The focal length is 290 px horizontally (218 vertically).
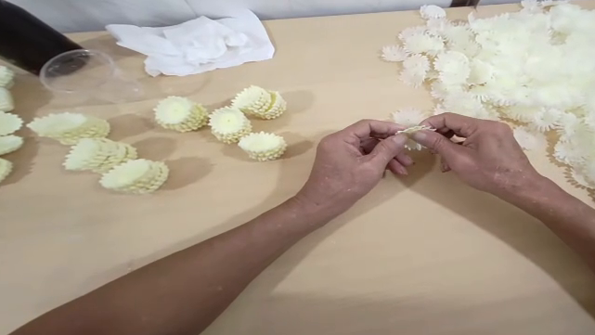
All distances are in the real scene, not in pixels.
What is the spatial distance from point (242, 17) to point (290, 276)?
468 millimetres

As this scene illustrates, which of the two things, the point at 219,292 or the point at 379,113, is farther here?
the point at 379,113

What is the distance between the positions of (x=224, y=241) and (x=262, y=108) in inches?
7.06

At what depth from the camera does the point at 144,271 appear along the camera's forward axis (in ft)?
0.991

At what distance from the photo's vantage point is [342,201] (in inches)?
10.96

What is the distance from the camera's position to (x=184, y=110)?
355 millimetres

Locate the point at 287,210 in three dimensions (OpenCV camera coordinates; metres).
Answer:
(-0.006, 0.048, 0.291)

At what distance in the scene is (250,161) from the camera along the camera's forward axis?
372 mm

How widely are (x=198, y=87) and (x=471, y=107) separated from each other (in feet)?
1.187

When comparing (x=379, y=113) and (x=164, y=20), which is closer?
(x=379, y=113)

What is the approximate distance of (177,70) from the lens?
16.78 inches

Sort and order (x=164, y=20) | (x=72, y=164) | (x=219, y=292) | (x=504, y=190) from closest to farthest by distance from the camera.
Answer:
1. (x=504, y=190)
2. (x=219, y=292)
3. (x=72, y=164)
4. (x=164, y=20)

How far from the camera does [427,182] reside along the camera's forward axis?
32.7cm

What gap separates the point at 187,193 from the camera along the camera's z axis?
37.6 centimetres

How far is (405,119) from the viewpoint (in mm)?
348

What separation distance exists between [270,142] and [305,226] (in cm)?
12.3

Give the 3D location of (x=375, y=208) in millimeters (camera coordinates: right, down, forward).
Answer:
(85, 58, 331)

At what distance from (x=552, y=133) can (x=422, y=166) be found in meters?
0.180

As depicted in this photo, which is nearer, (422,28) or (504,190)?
(504,190)

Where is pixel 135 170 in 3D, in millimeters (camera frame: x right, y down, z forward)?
(-153, -2, 345)

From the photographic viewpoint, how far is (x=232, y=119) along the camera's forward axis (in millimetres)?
351

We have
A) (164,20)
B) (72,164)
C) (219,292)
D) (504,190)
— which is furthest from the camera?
(164,20)

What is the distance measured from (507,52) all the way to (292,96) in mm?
294
